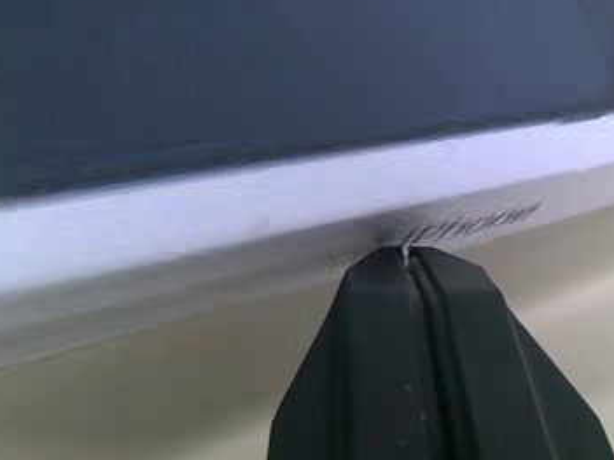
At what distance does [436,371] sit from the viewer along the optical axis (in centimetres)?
6.9

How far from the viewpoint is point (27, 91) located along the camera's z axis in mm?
77

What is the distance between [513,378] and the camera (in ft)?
0.217

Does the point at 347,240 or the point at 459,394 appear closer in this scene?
the point at 459,394

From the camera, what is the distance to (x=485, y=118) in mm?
98

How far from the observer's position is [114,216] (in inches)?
2.99

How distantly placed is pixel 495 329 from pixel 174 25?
0.052 metres

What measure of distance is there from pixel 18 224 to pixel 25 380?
3.8 cm

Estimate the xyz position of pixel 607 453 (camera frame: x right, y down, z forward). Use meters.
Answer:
(0.028, 0.021, 0.062)

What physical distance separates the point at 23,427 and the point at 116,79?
5.3 cm

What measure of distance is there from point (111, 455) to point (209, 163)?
0.048 m

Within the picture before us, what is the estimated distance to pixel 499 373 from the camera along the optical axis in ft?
0.219

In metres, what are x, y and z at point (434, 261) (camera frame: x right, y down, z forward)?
(0.015, 0.004, 0.082)

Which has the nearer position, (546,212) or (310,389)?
(310,389)

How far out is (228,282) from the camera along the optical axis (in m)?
0.091

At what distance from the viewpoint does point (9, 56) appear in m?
0.078

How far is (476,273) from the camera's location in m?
0.079

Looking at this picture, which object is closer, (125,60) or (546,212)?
(125,60)

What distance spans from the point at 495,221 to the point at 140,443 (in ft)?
0.210

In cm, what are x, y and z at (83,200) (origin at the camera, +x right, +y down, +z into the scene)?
(-2.4, -0.3, 7.5)
